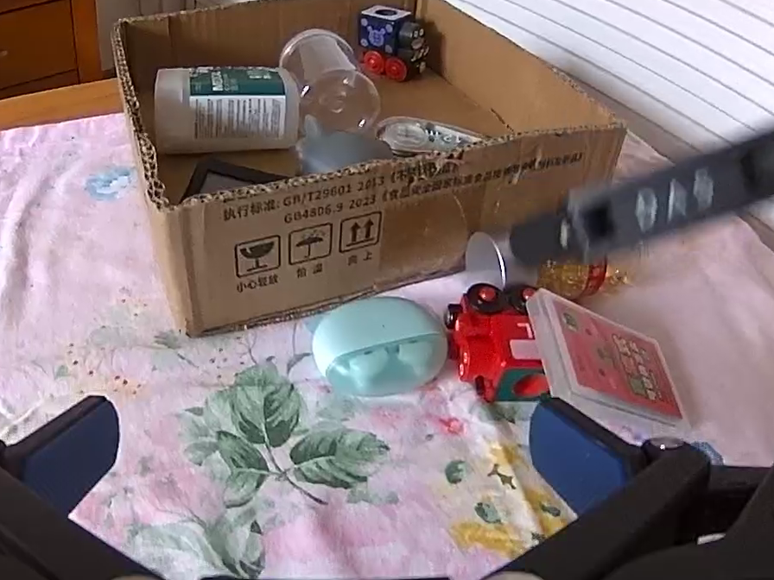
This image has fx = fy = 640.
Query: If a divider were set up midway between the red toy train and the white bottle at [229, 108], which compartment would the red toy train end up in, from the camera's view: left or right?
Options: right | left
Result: right
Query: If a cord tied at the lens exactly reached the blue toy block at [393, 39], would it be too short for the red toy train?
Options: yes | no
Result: no
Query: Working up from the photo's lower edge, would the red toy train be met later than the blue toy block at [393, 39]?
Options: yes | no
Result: no
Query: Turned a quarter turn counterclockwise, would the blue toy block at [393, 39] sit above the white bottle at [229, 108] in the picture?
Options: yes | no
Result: yes
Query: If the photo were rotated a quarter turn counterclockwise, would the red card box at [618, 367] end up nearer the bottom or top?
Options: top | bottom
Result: top
